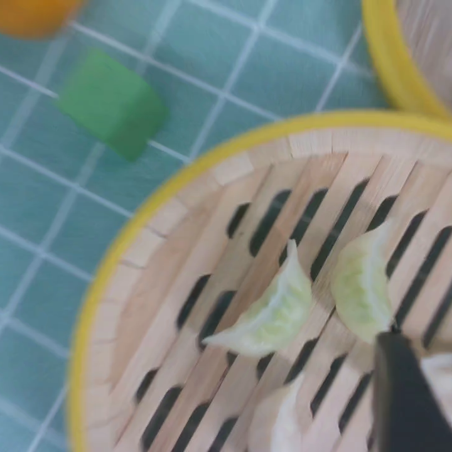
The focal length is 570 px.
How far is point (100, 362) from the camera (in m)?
0.24
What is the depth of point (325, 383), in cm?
25.2
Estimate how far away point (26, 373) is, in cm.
29.8
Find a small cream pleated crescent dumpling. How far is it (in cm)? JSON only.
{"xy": [274, 430], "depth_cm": 25.2}
